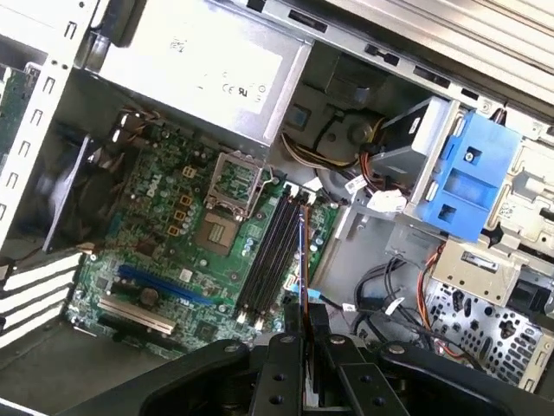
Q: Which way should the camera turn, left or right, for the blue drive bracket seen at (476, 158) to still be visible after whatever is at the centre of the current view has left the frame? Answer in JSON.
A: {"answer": "right"}
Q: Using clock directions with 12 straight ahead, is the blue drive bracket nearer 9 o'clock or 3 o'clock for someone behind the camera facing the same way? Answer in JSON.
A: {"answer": "3 o'clock"}
